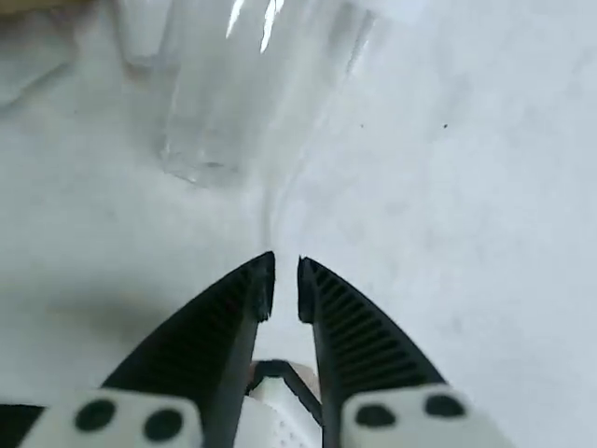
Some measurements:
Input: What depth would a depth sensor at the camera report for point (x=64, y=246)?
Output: 19.9 centimetres
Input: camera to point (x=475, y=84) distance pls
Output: 15.5 centimetres
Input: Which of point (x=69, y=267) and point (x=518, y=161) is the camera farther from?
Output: Point (x=69, y=267)
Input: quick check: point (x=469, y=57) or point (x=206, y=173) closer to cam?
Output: Point (x=469, y=57)
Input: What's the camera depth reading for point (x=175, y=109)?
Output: 16.7 centimetres
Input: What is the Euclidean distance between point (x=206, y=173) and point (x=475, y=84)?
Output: 11.1 centimetres
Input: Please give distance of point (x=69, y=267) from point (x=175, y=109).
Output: 9.9 centimetres
